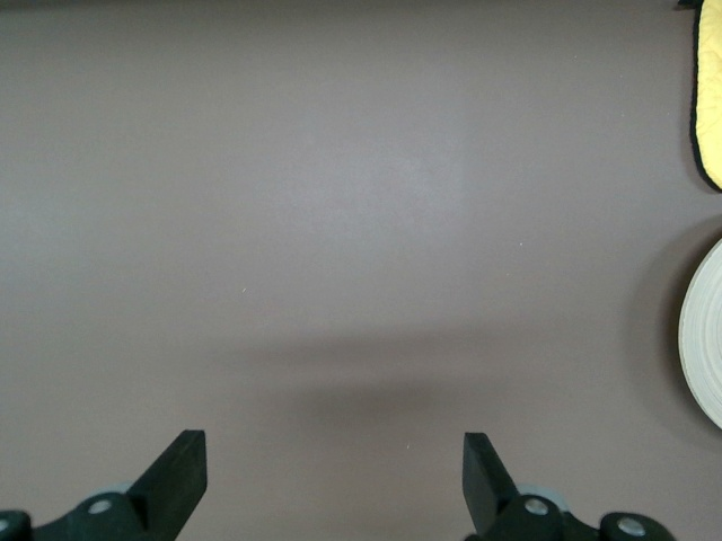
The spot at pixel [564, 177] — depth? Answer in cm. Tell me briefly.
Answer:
The depth is 51.3 cm.
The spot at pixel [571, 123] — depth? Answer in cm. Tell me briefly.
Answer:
The depth is 51.0 cm.
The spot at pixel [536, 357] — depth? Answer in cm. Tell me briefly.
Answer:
The depth is 52.3 cm.
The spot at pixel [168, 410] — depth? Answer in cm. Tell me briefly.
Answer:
The depth is 54.1 cm.
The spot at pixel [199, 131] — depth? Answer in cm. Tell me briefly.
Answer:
The depth is 52.4 cm.
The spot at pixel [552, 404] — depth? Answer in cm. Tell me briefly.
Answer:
The depth is 52.5 cm.
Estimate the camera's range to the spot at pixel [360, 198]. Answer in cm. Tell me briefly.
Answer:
It's about 52.1 cm away.
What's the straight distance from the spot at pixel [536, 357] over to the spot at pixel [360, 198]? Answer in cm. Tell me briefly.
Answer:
About 28.4 cm apart.
